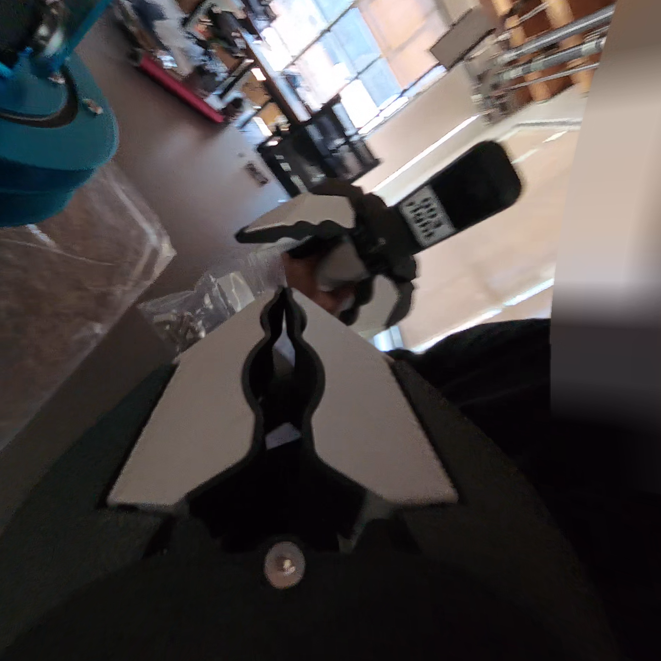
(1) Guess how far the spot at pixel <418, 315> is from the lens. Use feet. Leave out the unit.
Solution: 10.9
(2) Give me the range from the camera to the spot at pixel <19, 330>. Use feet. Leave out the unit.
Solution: 0.5
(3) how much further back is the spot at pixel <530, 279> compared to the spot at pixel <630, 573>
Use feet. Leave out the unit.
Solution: 8.2
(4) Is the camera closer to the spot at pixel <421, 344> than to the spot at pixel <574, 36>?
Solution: yep
